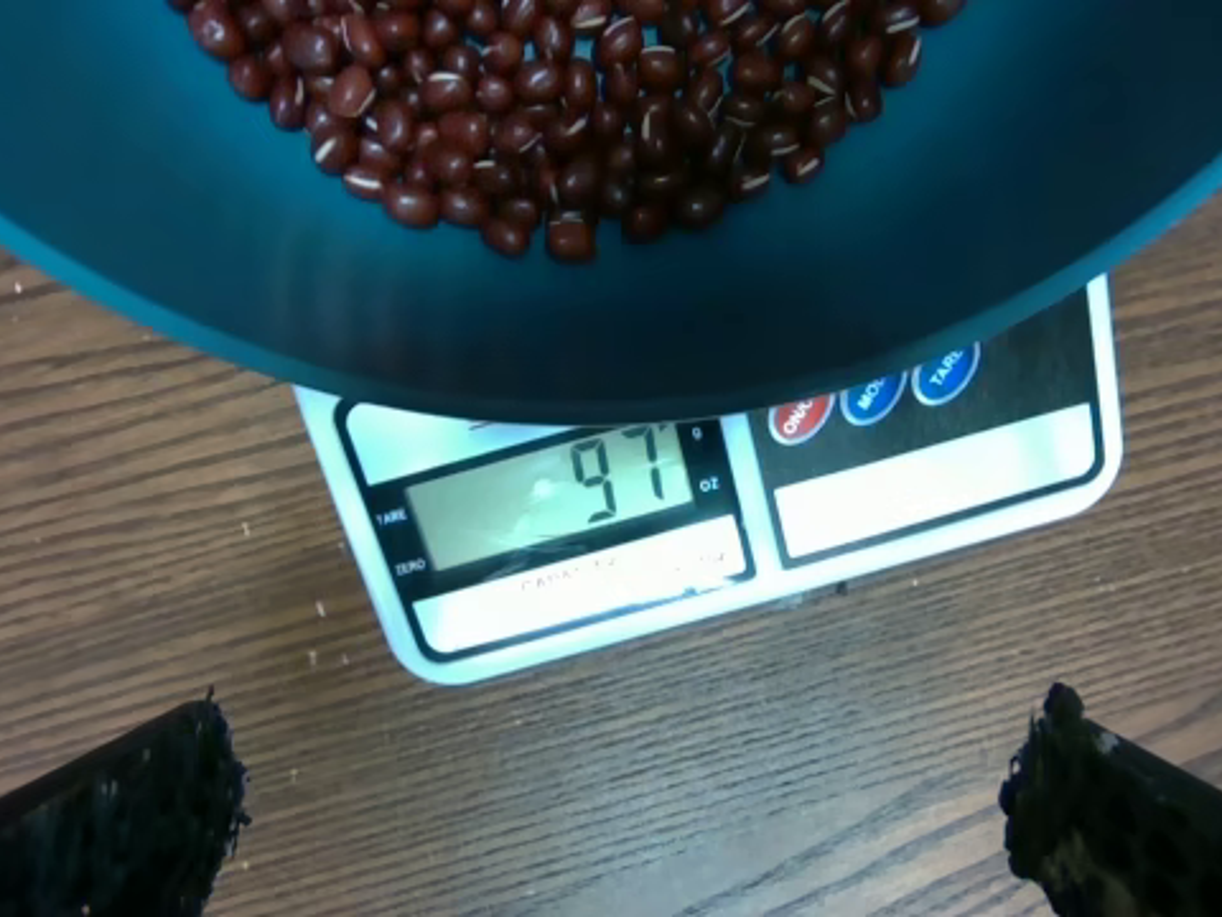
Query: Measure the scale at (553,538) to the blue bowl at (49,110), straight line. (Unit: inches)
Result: around 4.0 in
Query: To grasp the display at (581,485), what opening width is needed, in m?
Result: around 0.017 m
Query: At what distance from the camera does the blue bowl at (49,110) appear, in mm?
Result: around 85 mm
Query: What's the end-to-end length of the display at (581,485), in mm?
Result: around 51 mm
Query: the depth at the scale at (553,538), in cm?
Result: around 16.0 cm
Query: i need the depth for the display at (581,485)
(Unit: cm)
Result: around 15.8 cm
